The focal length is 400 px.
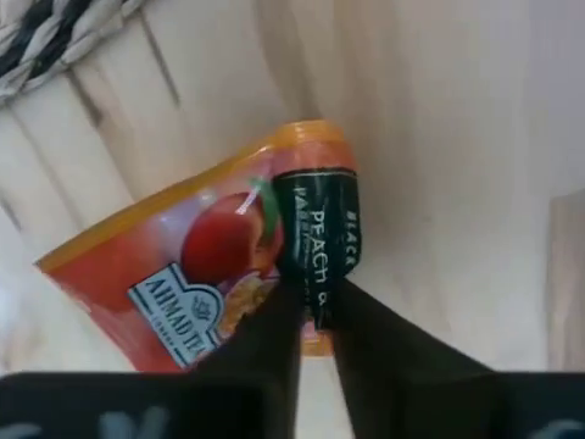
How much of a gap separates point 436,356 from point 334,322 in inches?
1.36

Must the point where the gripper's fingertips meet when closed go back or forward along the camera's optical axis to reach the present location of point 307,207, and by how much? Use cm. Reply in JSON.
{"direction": "back", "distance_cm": 2.2}

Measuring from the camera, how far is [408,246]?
10.2 centimetres

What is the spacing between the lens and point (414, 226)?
99mm

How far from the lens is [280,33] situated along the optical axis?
0.266 feet

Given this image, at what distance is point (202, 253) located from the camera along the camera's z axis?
0.09 meters

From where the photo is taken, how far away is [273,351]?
6.5 centimetres

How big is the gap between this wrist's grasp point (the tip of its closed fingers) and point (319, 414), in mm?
49

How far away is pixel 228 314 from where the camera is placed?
95 mm

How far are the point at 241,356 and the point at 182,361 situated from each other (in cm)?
4.2

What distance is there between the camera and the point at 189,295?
3.65 inches

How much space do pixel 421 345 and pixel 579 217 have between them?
0.06m

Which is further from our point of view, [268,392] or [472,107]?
[472,107]

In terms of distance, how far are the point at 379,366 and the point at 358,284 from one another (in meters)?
0.04

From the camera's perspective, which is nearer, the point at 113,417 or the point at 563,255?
the point at 113,417

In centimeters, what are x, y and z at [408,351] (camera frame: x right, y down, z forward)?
(1.9, 2.2, 6.6)

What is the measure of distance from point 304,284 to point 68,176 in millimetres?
64

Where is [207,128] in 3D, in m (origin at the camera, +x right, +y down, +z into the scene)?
(-0.019, -0.021, 0.090)

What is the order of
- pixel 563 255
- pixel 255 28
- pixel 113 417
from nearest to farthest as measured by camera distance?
pixel 113 417 → pixel 255 28 → pixel 563 255

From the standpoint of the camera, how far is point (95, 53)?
0.08 m

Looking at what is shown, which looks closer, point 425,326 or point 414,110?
point 414,110

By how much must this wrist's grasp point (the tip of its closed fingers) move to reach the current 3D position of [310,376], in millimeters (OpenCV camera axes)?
(-1, 29, 13)

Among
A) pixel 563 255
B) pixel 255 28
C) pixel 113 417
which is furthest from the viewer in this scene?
pixel 563 255

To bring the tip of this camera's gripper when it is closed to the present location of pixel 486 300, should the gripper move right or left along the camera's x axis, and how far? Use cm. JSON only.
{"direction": "right", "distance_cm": 4.6}

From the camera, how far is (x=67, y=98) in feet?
0.29

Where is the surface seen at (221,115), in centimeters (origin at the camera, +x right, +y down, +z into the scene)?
(-1.6, -2.3, 8.9)

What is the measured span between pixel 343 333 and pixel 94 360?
3.32 inches
